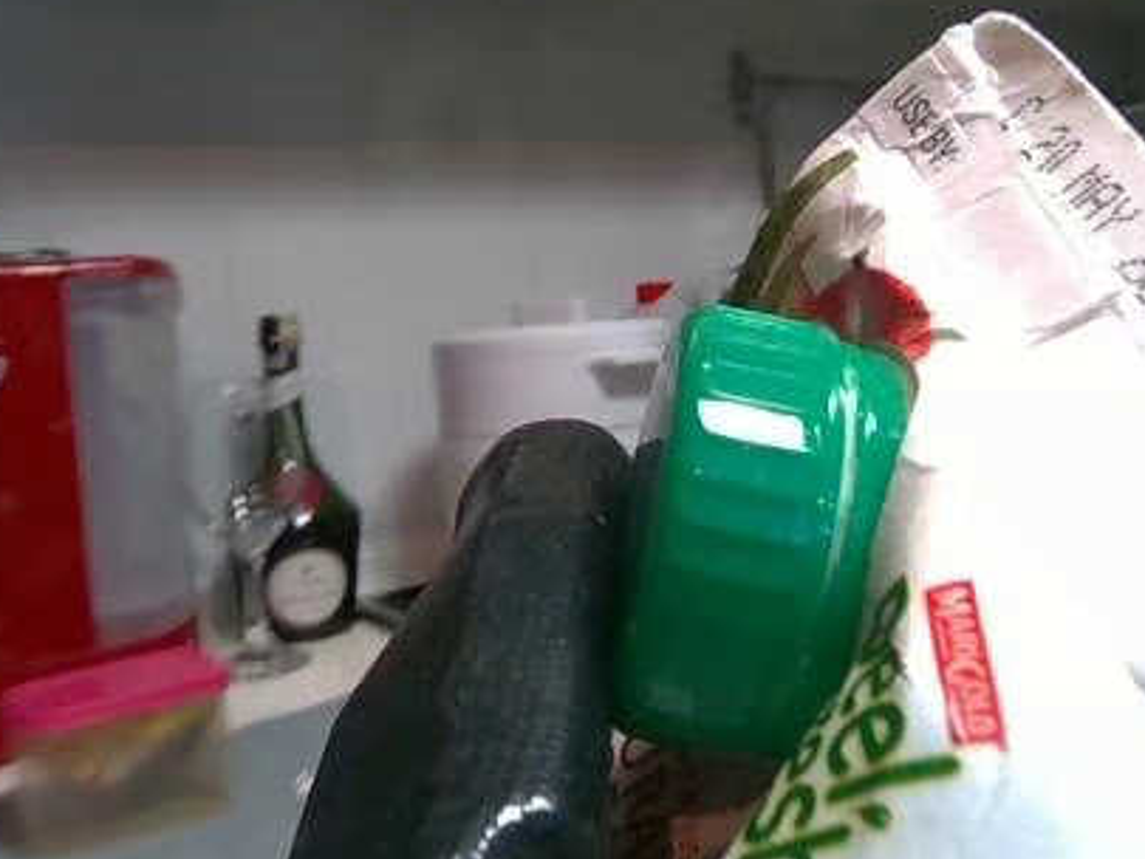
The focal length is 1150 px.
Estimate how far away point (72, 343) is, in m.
0.660
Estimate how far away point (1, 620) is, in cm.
63.4
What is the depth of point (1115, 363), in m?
0.070
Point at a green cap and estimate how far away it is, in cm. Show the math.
Position in the image: (739, 532)
Edges: (703, 749), (804, 322)
Size in pixels = sqrt((804 - 703)^2 + (749 - 322)^2) = 439 px
Real size: about 2.7 cm
Distance from the camera = focal length * real size / size in pixels = 1150 * 2.7 / 439 = 7.1 cm
